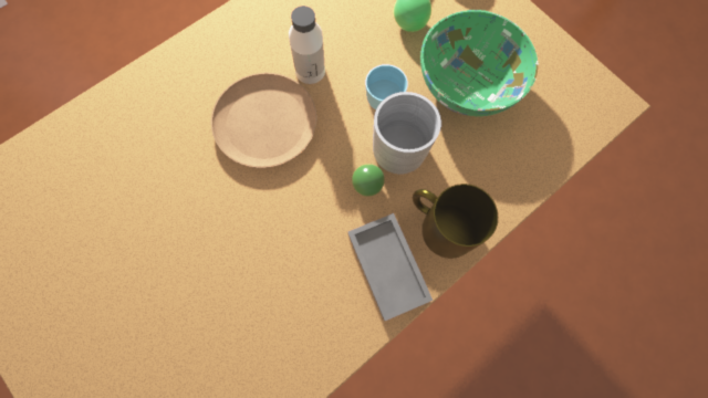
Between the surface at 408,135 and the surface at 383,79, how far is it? 0.10 m
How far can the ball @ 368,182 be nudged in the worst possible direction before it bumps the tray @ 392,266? 0.03 m
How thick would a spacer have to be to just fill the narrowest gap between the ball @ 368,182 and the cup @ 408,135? 0.01 m
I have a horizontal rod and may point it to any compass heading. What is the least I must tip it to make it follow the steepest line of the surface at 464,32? 59 deg
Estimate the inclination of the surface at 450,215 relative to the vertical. 90 deg
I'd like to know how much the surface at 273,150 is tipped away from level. 1 deg
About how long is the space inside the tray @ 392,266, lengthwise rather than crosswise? 0.11 m
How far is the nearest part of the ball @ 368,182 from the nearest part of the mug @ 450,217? 0.04 m
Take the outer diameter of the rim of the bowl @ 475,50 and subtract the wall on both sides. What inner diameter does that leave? 0.15 m
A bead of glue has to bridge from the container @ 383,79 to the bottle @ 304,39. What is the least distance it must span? 0.07 m
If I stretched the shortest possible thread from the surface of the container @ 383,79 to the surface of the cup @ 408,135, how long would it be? 0.02 m
